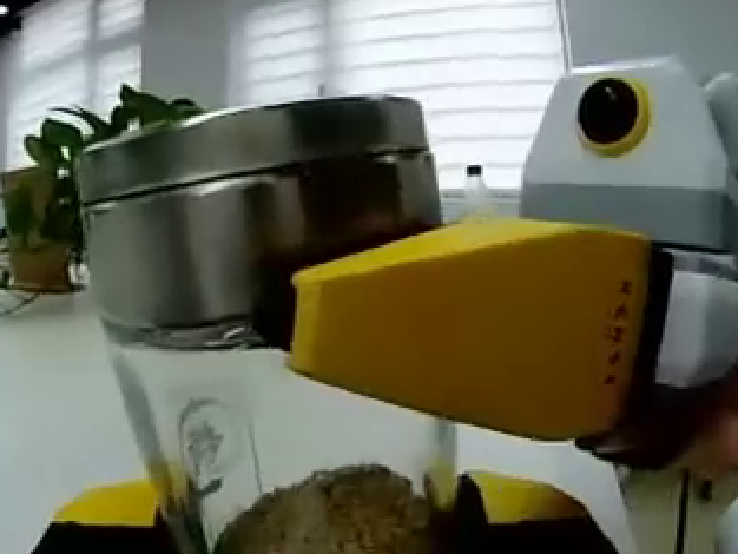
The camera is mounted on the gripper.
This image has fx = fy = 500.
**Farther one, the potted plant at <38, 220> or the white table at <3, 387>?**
potted plant

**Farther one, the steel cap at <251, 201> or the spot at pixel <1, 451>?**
spot at pixel <1, 451>

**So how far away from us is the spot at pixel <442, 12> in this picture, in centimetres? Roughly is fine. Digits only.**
204

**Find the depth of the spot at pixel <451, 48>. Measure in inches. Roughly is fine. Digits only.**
81

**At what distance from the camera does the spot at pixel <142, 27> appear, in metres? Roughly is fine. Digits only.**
2.54

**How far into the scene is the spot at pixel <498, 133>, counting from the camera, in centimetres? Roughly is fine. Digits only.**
207

